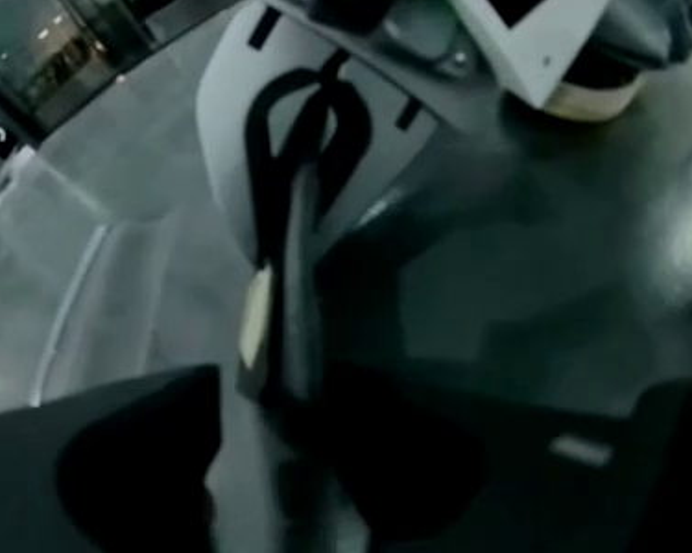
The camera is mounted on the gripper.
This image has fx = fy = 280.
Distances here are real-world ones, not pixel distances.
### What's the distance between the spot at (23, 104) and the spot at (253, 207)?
Roughly 1.919m

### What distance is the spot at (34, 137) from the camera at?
Roughly 0.782m

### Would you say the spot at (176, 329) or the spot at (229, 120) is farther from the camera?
The spot at (176, 329)

